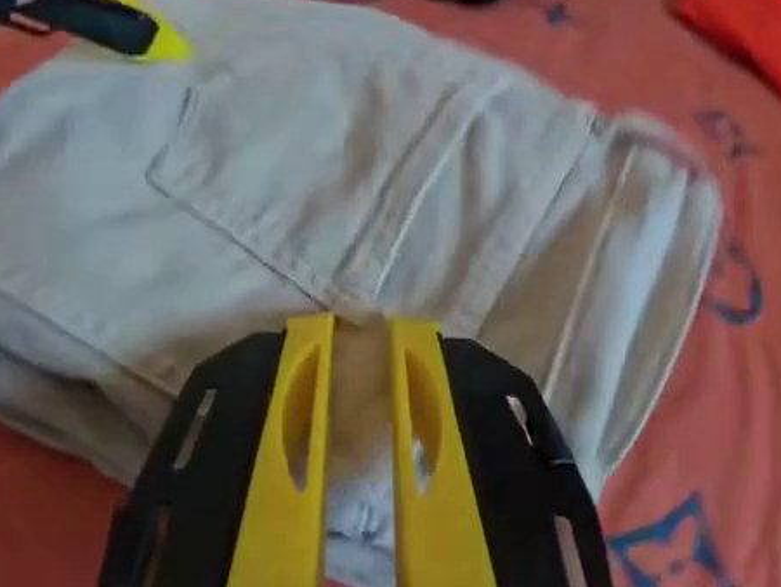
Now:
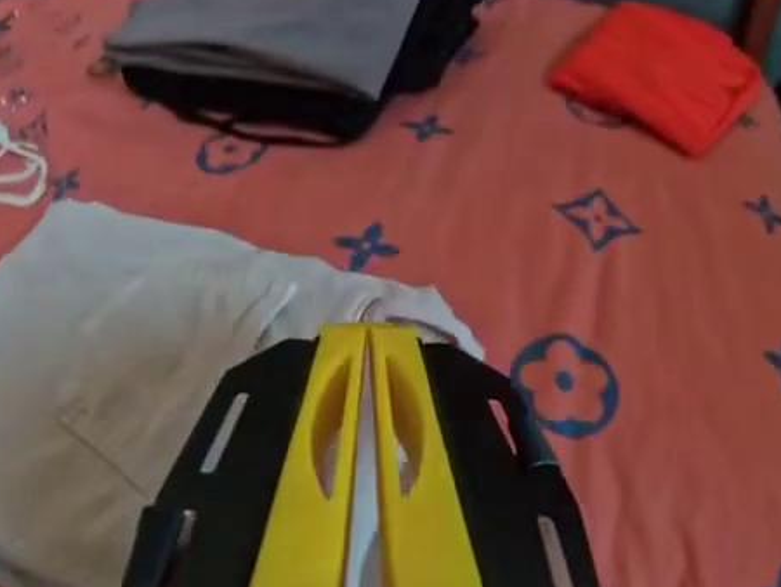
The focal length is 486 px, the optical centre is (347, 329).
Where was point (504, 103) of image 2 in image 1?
[628, 13]
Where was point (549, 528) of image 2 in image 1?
on the gripper
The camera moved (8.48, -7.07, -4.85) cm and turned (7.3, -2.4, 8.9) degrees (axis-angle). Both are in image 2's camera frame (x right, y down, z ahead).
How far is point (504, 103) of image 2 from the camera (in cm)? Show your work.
In image 1: (628, 13)
Lens distortion: too large to triangulate
Depth ≈ 44.5 cm
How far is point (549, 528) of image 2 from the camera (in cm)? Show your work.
In image 1: it moves with the camera, so can't triangulate
Depth ≈ 6.9 cm
